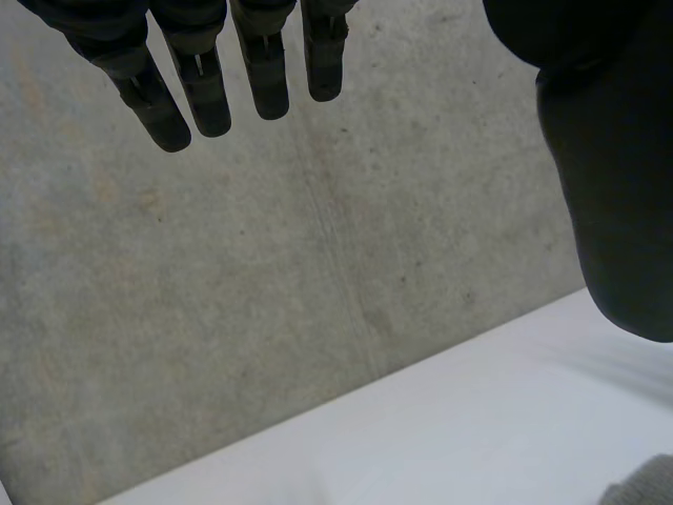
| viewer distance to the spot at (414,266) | 73.2 centimeters |
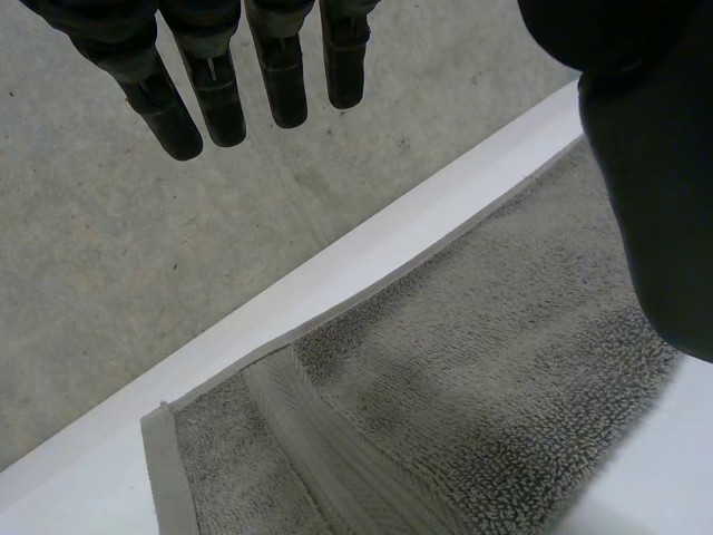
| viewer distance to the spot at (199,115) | 60.8 centimeters |
